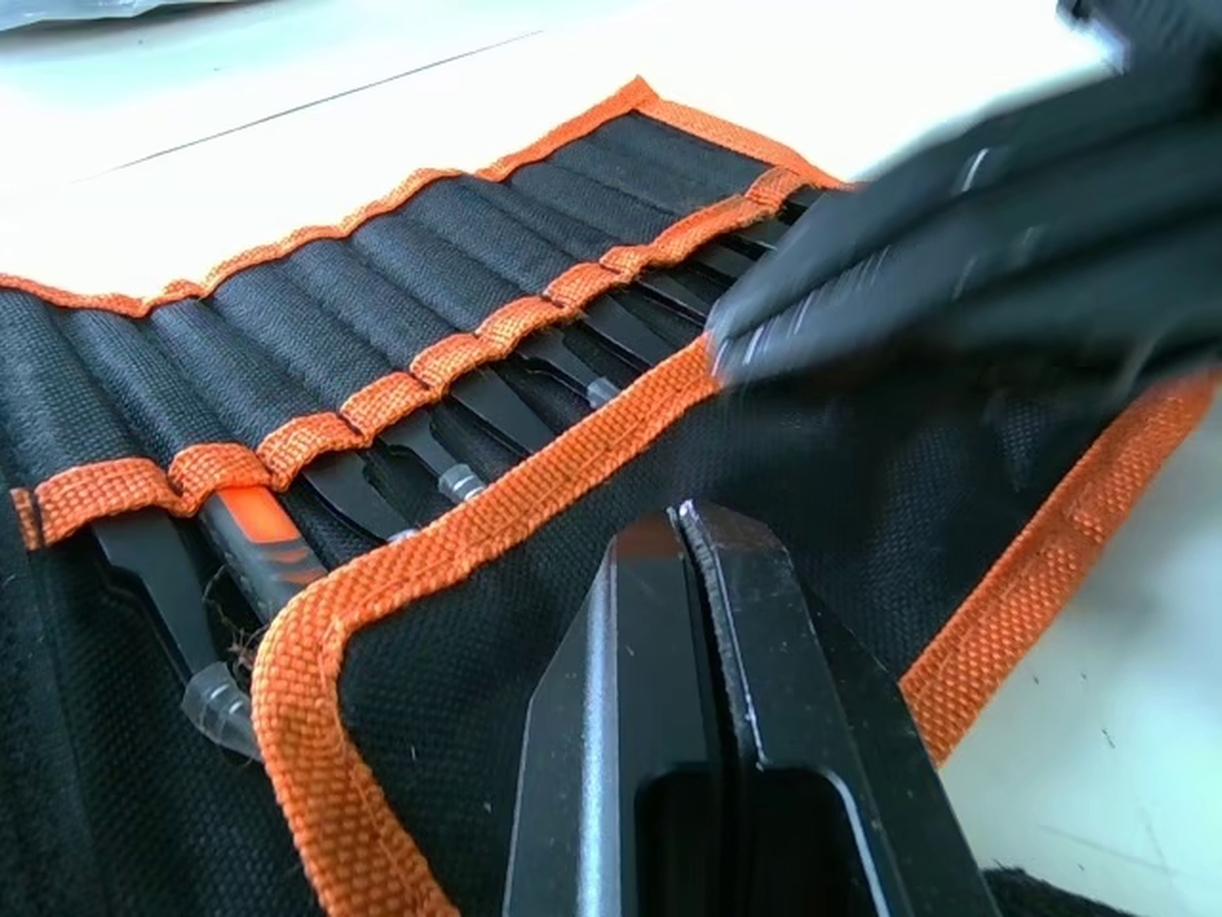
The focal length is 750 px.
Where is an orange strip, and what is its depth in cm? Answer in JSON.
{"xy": [948, 686], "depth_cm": 9.4}
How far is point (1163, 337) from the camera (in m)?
0.078
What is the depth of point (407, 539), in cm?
9.6
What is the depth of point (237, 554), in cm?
10.1
